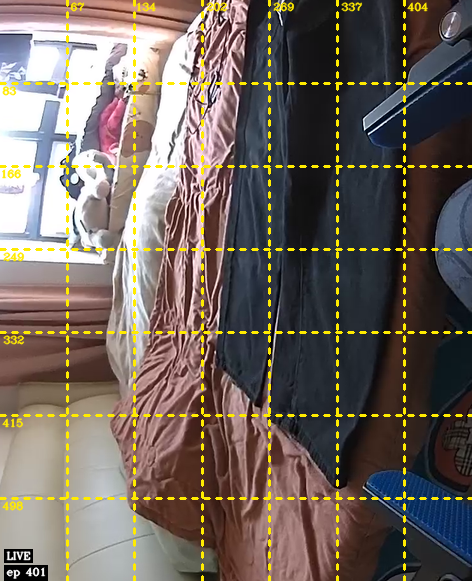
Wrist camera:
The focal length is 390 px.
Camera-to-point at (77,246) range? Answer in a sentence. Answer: As far as I can tell, the point at (77,246) is 212.0 cm from the camera.
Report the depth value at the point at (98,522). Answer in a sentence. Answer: The depth of the point at (98,522) is 98.0 cm.
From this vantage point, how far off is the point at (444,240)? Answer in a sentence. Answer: The range from the camera to the point at (444,240) is 28.5 cm.
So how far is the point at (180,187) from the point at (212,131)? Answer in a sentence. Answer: Measured in 3D, the distance from the point at (180,187) to the point at (212,131) is 33.6 cm.
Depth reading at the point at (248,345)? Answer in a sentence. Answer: In this image, the depth of the point at (248,345) is roughly 71.5 cm.
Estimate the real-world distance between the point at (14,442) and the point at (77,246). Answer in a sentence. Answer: Taking depth into account, the point at (14,442) and the point at (77,246) are 115.5 cm apart.
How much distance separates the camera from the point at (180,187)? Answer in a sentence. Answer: As far as I can tell, the point at (180,187) is 124.6 cm from the camera.
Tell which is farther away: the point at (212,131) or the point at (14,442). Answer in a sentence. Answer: Between the point at (212,131) and the point at (14,442), the object deeper in the scene is the point at (14,442).
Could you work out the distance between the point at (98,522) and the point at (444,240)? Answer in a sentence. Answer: A straight line from the point at (98,522) to the point at (444,240) would be 117.8 cm long.
